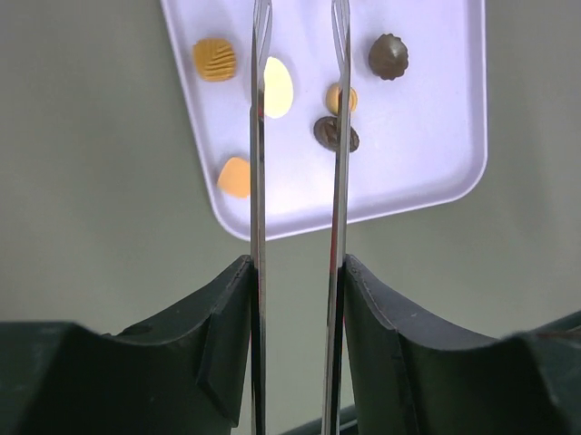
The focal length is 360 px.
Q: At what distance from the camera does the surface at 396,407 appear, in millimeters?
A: 66 millimeters
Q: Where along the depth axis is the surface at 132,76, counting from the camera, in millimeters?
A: 245 millimeters
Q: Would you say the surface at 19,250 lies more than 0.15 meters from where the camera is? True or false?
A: true
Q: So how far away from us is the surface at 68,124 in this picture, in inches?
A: 9.8 inches
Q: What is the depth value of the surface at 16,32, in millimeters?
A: 229 millimeters
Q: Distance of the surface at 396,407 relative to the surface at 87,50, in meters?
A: 0.278 meters
